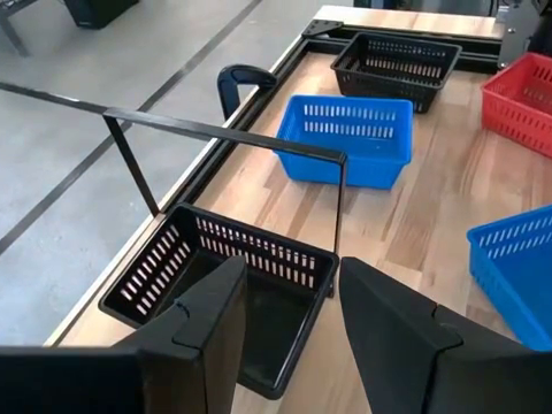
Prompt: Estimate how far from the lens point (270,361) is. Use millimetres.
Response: approximately 304 mm

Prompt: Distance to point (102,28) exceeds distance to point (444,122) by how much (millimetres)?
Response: approximately 2427 mm

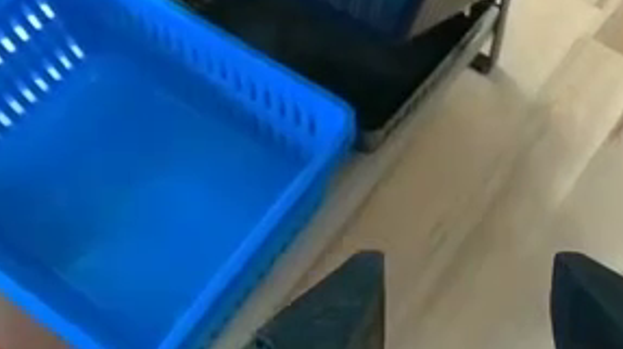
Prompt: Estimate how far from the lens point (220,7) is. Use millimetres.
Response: approximately 378 mm

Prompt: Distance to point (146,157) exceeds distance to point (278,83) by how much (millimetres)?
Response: approximately 57 mm

